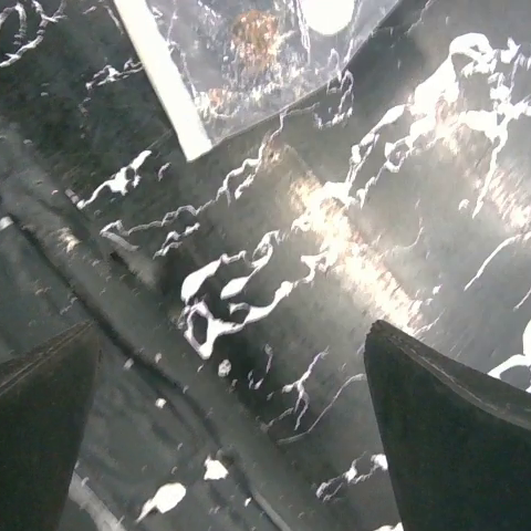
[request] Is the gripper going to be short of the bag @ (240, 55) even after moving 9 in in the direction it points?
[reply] No.
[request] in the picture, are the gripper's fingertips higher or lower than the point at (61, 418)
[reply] Higher.
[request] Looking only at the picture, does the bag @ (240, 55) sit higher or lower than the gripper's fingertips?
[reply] Higher.
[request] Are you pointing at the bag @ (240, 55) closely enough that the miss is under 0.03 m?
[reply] Yes.
